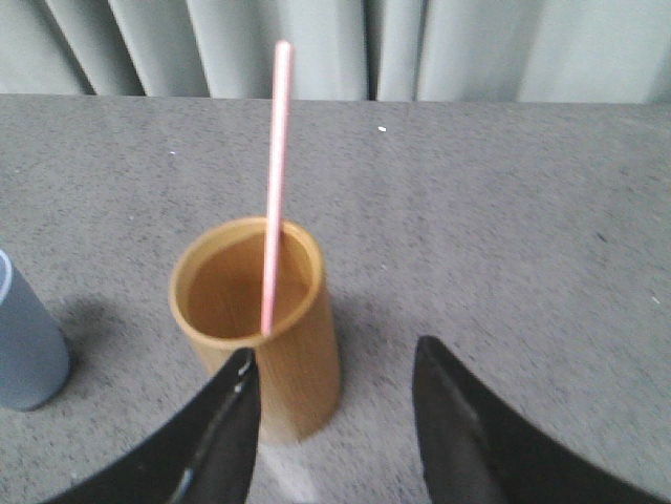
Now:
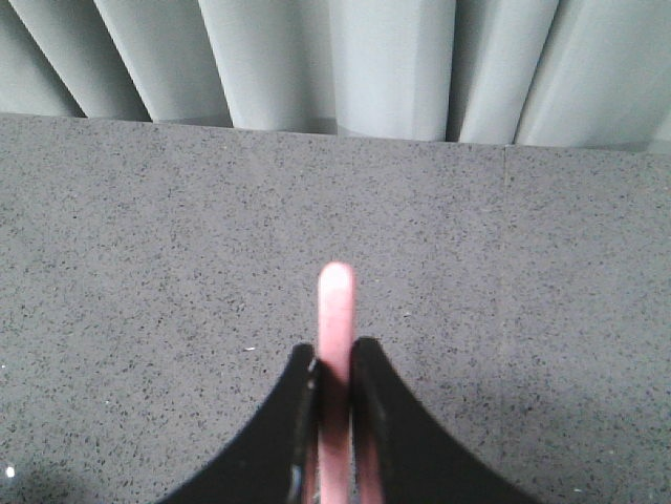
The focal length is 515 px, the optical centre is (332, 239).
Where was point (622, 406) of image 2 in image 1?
[472, 236]
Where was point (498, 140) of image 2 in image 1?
[403, 95]
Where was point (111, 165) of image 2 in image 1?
[120, 123]
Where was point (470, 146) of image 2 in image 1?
[383, 102]
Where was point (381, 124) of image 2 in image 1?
[320, 88]
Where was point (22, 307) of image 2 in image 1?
[60, 210]
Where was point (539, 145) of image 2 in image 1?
[430, 99]
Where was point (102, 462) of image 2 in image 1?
[127, 291]
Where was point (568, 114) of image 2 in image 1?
[446, 72]
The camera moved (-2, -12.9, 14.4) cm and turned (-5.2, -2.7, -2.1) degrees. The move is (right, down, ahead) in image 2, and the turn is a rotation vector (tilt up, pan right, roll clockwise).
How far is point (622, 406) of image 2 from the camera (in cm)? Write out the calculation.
Same point in image 1: (472, 236)
Lens distortion: small
Without the rotation = (472, 236) rotated by (5.2, 2.7, 2.1) degrees = (500, 194)
Shift in y = 194 - 406 = -212 px
Pixels from centre = 194 - 239 = -45 px
Depth = (focal length * move down - pixels from centre * move ahead) / shift = (515 * (-12.9) - (-45) * 14.4) / (-212) = (-6643.5 - (-648)) / (-212) = -5995.5 / (-212) = 28.3 cm
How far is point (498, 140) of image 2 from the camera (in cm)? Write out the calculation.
Same point in image 1: (403, 95)
Lens distortion: small
Without the rotation = (403, 95) rotated by (5.2, 2.7, 2.1) degrees = (437, 45)
Shift in y = 45 - 140 = -95 px
Pixels from centre = 45 - 239 = -194 px
Depth = (focal length * move down - pixels from centre * move ahead) / shift = (515 * (-12.9) - (-194) * 14.4) / (-95) = (-6643.5 - (-2793.6)) / (-95) = -3849.9 / (-95) = 40.5 cm
